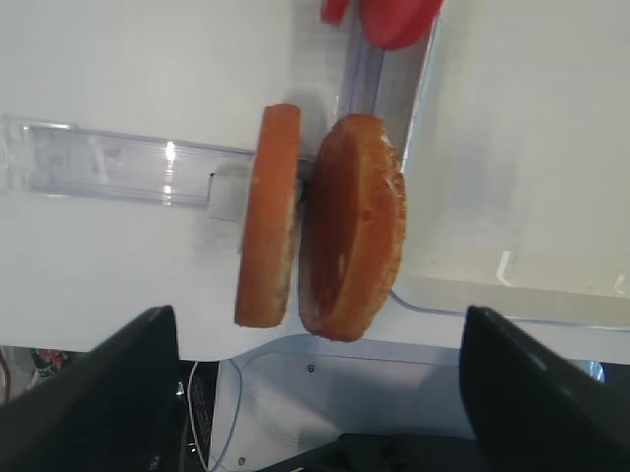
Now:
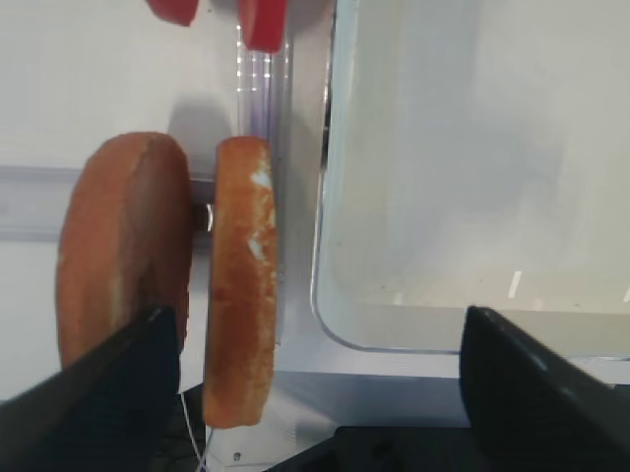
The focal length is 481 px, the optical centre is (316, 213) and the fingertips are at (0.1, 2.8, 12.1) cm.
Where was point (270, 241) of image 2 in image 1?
[399, 181]
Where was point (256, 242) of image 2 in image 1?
[390, 180]
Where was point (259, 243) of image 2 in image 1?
[392, 181]
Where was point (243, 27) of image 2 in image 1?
[372, 31]
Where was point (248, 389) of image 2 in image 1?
[374, 293]
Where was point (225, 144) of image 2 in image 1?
[350, 117]
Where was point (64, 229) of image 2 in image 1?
[257, 161]
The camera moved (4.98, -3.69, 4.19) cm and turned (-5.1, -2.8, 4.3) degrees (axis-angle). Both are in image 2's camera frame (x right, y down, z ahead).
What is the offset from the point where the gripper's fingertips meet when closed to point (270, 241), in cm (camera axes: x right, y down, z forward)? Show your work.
In image 1: (399, 181)
Lens distortion: small
Without the rotation = (399, 181) rotated by (5.1, 2.8, -4.3) degrees = (420, 130)
Disparity in x = 420 - 270 = 150 px
Pixels from centre = 420 - 316 = 104 px
Depth = (focal length * move right - pixels from centre * move ahead) / disparity = (481 * 4.98 - 104 * 4.19) / 150 = (2395.38 - 435.76) / 150 = 1959.62 / 150 = 13.1 cm
Right of the camera = (x - centre x) * depth / focal length = (270 - 316) * 13.1 / 481 = -1.3 cm
Down from the camera = (y - centre y) * depth / focal length = (241 - 213) * 13.1 / 481 = 0.8 cm
From the fingertips = (right, down, depth) - fingertips = (-1.3, 0.8, 13.1) - (0.1, 2.8, 12.1) = (-1.4, -2.0, 1.0) cm
Is that point where the fingertips would close? no
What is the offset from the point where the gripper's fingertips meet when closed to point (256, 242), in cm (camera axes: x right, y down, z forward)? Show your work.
In image 1: (390, 180)
Lens distortion: small
Without the rotation = (390, 180) rotated by (5.1, 2.8, -4.3) degrees = (411, 130)
Disparity in x = 411 - 256 = 155 px
Pixels from centre = 411 - 316 = 95 px
Depth = (focal length * move right - pixels from centre * move ahead) / disparity = (481 * 4.98 - 95 * 4.19) / 155 = (2395.38 - 398.05) / 155 = 1997.33 / 155 = 12.9 cm
Right of the camera = (x - centre x) * depth / focal length = (256 - 316) * 12.9 / 481 = -1.6 cm
Down from the camera = (y - centre y) * depth / focal length = (242 - 213) * 12.9 / 481 = 0.8 cm
From the fingertips = (right, down, depth) - fingertips = (-1.6, 0.8, 12.9) - (0.1, 2.8, 12.1) = (-1.7, -2.0, 0.8) cm
Is that point where the fingertips would close? maybe
